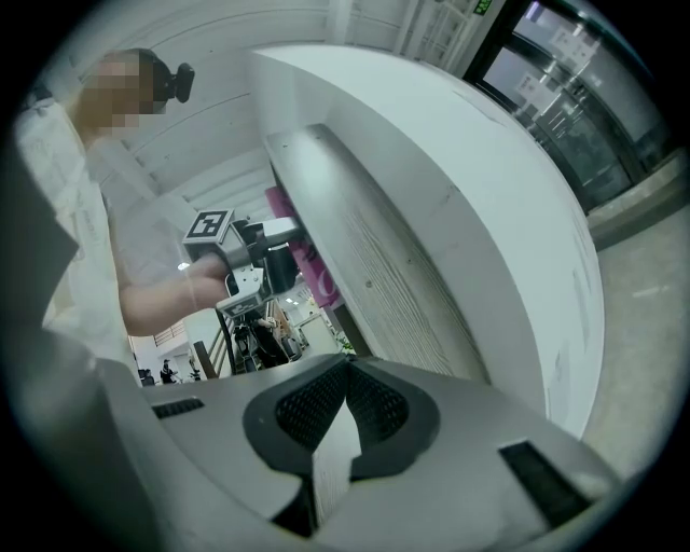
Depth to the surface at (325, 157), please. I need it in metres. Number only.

0.243

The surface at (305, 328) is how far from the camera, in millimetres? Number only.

1988

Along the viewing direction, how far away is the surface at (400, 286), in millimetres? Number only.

198

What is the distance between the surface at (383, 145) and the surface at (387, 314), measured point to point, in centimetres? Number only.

22.7

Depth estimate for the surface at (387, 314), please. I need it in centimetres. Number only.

18.6

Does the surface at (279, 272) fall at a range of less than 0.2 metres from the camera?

no

